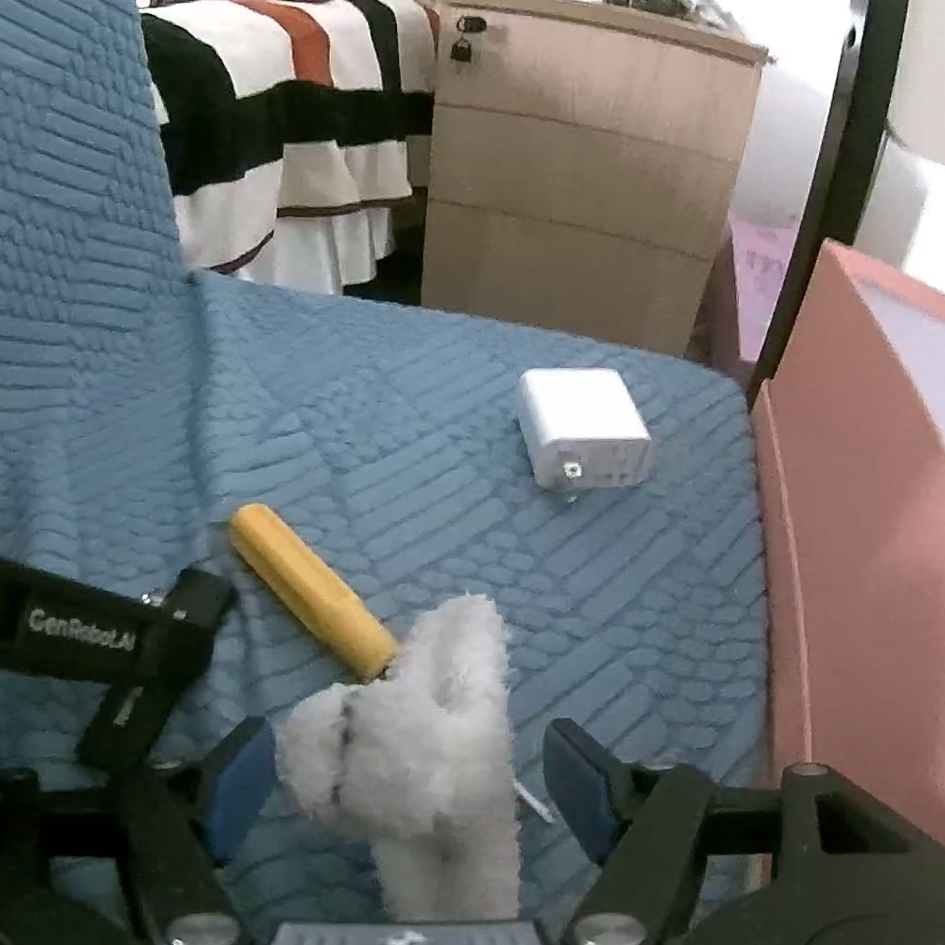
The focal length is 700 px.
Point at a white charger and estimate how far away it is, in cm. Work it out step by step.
Pixel: (586, 435)
Opposite edges: (522, 430), (647, 430)
Apparent size = 647 - 522 = 125 px
True size: about 5.5 cm
Depth = focal length * true size / apparent size = 700 * 5.5 / 125 = 30.8 cm
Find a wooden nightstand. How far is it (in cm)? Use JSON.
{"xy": [592, 132], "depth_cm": 72.5}
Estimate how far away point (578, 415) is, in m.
0.29
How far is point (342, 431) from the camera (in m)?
0.32
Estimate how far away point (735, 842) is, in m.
0.08
